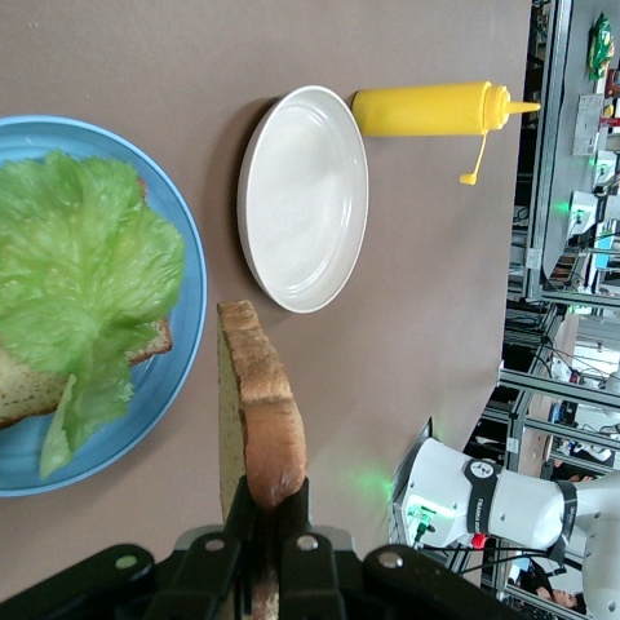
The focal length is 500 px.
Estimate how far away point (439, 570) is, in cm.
10.6
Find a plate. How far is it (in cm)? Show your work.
Pixel: (304, 180)
Edge pixels: (302, 88), (302, 311)
Span in pixels = 311 - 88 = 223 px
Physical span ≈ 19.8 cm
Depth = focal length * physical span / span in pixels = 500 * 19.8 / 223 = 44.4 cm
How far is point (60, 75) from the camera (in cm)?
27.6
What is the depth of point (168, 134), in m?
0.34
